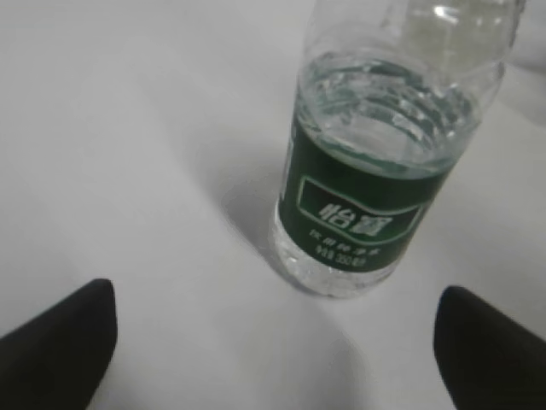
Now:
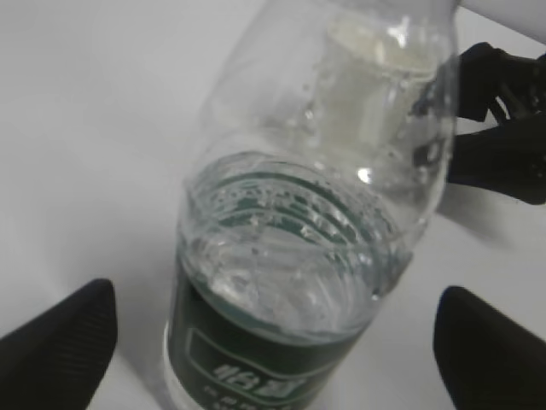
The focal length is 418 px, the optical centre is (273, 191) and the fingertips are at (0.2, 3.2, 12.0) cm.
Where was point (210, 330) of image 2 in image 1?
[319, 173]
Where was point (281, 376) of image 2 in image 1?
[373, 211]
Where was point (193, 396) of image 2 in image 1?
[300, 245]
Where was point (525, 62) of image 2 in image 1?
out of view
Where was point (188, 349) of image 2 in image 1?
[300, 199]
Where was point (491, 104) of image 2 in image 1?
out of view
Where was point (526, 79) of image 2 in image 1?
out of view
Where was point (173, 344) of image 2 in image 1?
[284, 205]
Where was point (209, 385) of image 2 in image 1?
[314, 228]
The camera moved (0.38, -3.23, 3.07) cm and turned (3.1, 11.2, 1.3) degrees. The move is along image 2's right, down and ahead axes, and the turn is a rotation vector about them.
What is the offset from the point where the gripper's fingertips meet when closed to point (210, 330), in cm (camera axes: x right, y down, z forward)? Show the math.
In image 1: (319, 173)
Lens distortion: small
Corrected for the turn = (319, 173) rotated by (-3.1, -11.2, -1.3) degrees = (237, 196)
Parallax in y = 196 - 330 = -134 px
Pixels from centre = 196 - 191 = 5 px
Depth = (focal length * move down - pixels from centre * move ahead) / parallax = (418 * (-3.23) - 5 * 3.07) / (-134) = (-1350.14 - 15.35) / (-134) = -1365.49 / (-134) = 10.2 cm
Right of the camera = (x - centre x) * depth / focal length = (210 - 273) * 10.2 / 418 = -1.5 cm
Down from the camera = (y - centre y) * depth / focal length = (330 - 191) * 10.2 / 418 = 3.4 cm
Offset = (right, down, depth) - fingertips = (-1.5, 3.4, 10.2) - (0.2, 3.2, 12.0) = (-1.7, 0.2, -1.8) cm
Between the fingers? yes
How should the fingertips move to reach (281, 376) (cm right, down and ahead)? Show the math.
In image 1: (373, 211)
Lens distortion: small
Corrected for the turn = (373, 211) rotated by (-3.1, -11.2, -1.3) degrees = (290, 232)
Parallax in y = 232 - 376 = -144 px
Pixels from centre = 232 - 191 = 41 px
Depth = (focal length * move down - pixels from centre * move ahead) / parallax = (418 * (-3.23) - 41 * 3.07) / (-144) = (-1350.14 - 125.87) / (-144) = -1476.01 / (-144) = 10.3 cm
Right of the camera = (x - centre x) * depth / focal length = (281 - 273) * 10.3 / 418 = 0.2 cm
Down from the camera = (y - centre y) * depth / focal length = (376 - 191) * 10.3 / 418 = 4.6 cm
Offset = (right, down, depth) - fingertips = (0.2, 4.6, 10.3) - (0.2, 3.2, 12.0) = (0.0, 1.4, -1.7) cm
Between the fingers? yes
